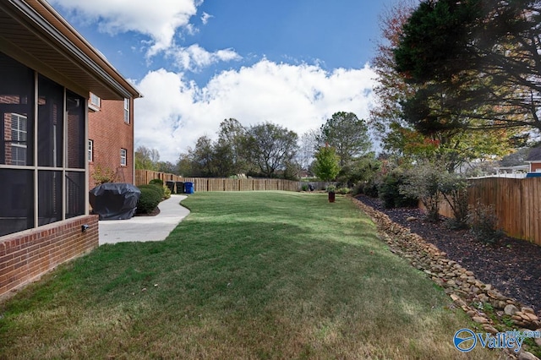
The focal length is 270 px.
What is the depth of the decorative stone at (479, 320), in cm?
273.8
